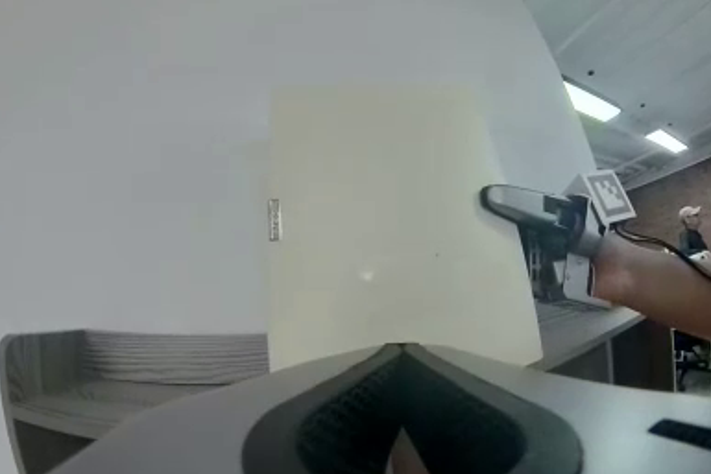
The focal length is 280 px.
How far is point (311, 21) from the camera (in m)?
0.46
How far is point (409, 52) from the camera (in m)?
0.52
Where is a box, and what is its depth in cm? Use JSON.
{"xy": [388, 231], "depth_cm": 24.6}
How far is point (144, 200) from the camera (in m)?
0.28
